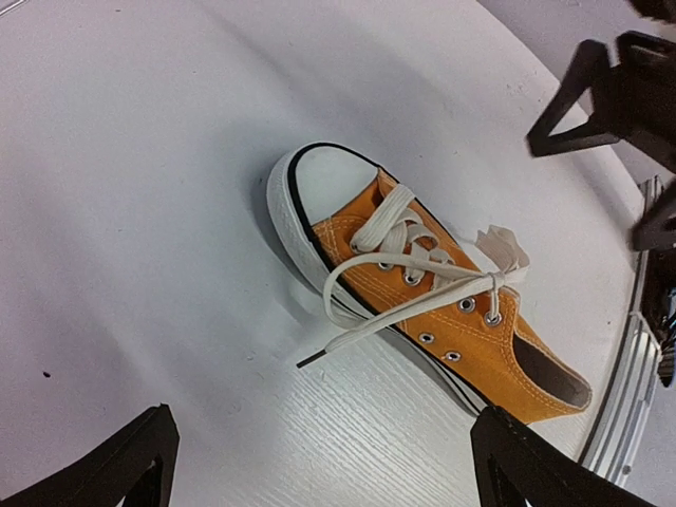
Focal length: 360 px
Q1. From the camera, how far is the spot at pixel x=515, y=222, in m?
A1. 0.296 metres

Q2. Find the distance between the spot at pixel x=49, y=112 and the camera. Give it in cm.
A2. 19.7 centimetres

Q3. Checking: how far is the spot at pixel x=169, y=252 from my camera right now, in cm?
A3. 20.0 centimetres

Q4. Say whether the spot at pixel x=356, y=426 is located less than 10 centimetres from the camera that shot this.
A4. nope

